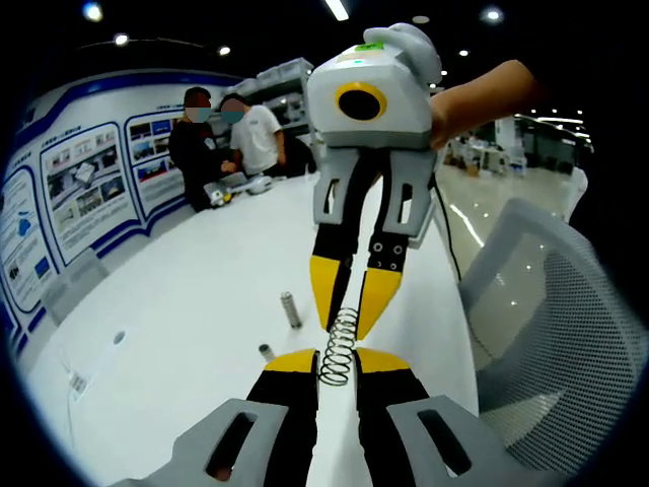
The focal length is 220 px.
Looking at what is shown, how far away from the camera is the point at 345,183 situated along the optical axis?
14.0cm

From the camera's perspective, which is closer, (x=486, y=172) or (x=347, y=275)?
(x=347, y=275)

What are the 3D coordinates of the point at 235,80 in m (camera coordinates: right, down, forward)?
(-1.500, -2.647, 2.370)

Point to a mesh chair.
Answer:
(554, 304)

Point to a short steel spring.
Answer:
(338, 351)

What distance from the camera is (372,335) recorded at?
250mm

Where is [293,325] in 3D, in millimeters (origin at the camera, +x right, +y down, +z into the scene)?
(-50, 103, 274)

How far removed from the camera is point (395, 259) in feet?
0.390

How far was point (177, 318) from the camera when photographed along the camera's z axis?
0.312m

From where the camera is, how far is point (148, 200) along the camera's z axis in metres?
1.537

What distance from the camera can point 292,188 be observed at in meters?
1.143

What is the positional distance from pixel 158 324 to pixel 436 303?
19.18 inches

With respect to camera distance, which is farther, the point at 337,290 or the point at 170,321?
the point at 170,321

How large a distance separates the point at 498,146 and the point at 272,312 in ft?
18.610

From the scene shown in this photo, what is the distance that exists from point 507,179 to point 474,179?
3.500 feet

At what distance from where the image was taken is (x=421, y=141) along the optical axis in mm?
114

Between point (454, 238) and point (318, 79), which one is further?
point (454, 238)

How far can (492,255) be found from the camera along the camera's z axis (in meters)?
0.241

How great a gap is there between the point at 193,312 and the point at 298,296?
0.673 ft
